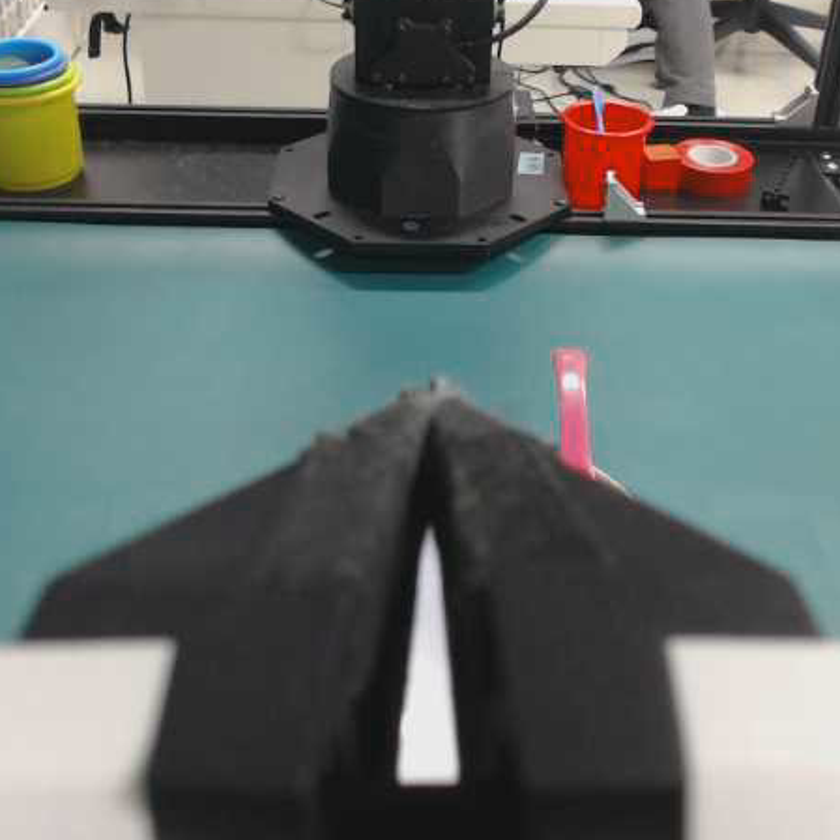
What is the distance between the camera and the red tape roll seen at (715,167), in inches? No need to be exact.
It's roughly 32 inches from the lens.
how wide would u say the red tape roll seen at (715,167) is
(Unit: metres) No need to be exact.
Best guess: 0.05 metres.
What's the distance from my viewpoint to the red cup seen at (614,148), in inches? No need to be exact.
It's roughly 31 inches from the lens.
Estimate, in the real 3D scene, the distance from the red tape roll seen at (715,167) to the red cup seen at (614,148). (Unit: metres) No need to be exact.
It's about 0.08 metres.
